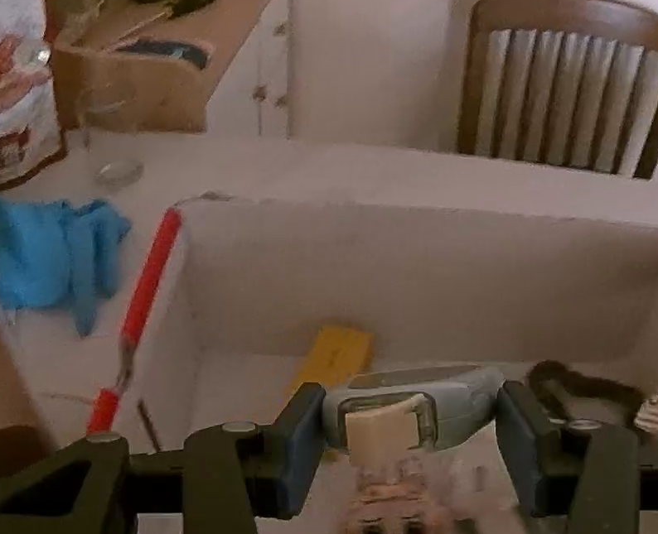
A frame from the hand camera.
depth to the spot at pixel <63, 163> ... 537 millimetres.
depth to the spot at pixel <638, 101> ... 1064 millimetres.
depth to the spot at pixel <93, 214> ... 430 millimetres.
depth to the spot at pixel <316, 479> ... 310 millimetres.
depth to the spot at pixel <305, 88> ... 1204 millimetres.
